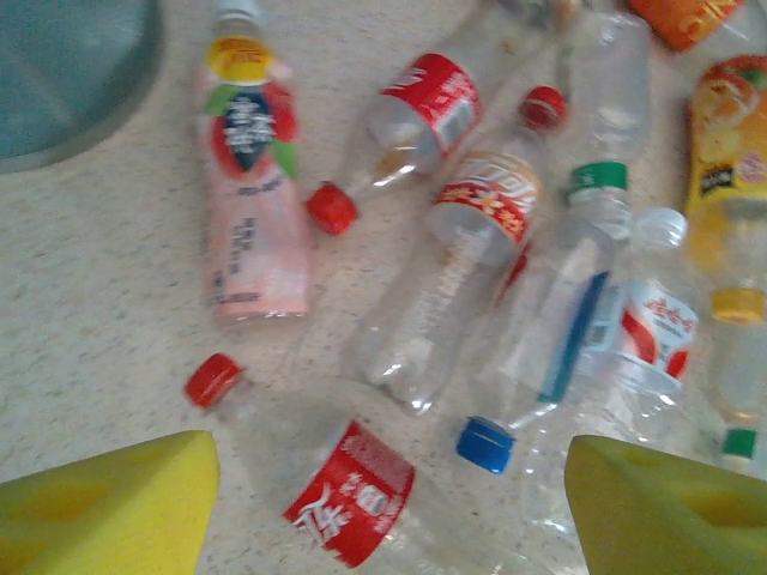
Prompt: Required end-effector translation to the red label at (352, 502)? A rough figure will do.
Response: 2 centimeters to the left, 12 centimeters down and 8 centimeters forward in the gripper frame.

